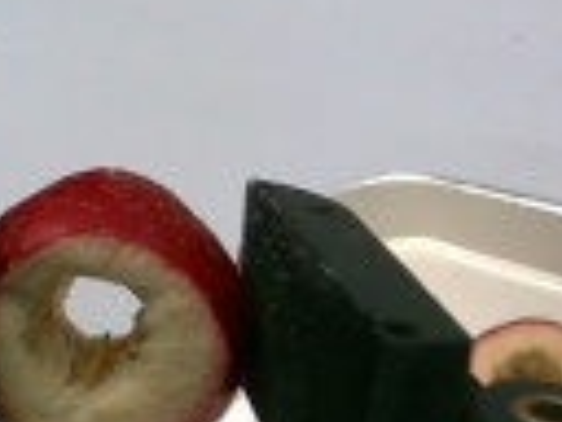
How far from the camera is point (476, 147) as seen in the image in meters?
0.285

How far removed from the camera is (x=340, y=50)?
0.335m

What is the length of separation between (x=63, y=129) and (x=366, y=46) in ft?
0.396

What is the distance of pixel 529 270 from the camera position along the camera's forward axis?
0.819 feet

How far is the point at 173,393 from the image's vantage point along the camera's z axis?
81 mm

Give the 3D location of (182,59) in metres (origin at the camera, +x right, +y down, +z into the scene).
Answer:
(-0.038, -0.058, 0.369)

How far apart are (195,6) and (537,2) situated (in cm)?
13.4

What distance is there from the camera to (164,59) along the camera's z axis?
0.375m

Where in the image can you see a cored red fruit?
(107,314)

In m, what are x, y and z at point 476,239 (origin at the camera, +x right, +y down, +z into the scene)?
(0.046, 0.007, 0.256)

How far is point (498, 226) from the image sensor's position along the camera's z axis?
24.9 centimetres

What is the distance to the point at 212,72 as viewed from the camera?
1.171 ft

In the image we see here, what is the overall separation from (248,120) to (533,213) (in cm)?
11.6

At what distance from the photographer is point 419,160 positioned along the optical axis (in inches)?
11.39
